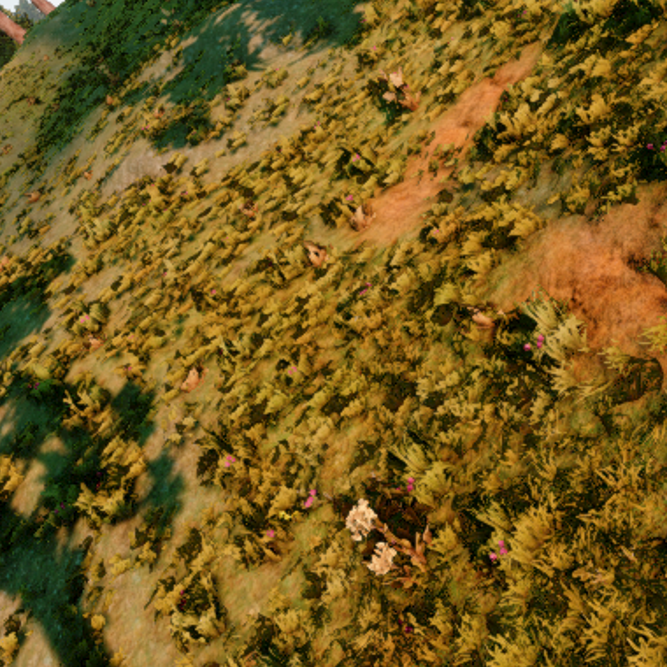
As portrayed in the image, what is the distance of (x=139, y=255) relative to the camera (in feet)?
33.5

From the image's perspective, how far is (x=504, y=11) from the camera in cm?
895

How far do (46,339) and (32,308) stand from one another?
1396mm

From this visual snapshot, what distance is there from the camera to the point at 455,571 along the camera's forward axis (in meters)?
4.13

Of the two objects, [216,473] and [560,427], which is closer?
[560,427]

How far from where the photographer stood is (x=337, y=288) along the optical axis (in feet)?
23.5

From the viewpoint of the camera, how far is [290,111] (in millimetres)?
11465

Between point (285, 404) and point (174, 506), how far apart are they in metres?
1.66

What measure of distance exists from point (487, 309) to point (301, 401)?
223cm

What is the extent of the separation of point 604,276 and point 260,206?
6455 millimetres

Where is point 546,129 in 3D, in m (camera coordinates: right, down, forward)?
(2.37, -2.32, 6.33)

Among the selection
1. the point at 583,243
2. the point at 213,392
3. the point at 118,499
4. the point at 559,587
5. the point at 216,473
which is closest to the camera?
the point at 559,587

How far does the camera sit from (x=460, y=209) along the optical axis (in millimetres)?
6591

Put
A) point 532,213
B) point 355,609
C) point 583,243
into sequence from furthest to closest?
point 532,213 → point 583,243 → point 355,609

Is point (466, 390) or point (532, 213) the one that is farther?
point (532, 213)

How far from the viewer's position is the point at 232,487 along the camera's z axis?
602 centimetres

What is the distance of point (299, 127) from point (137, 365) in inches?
236

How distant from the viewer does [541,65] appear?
7.13m

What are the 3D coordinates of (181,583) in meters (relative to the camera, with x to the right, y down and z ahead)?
(-1.49, 2.38, 5.53)

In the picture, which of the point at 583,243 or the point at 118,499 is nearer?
the point at 583,243

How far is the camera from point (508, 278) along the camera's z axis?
5.38 meters

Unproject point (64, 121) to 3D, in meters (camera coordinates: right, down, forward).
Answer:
(-9.38, -7.35, 18.27)

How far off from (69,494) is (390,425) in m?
4.24
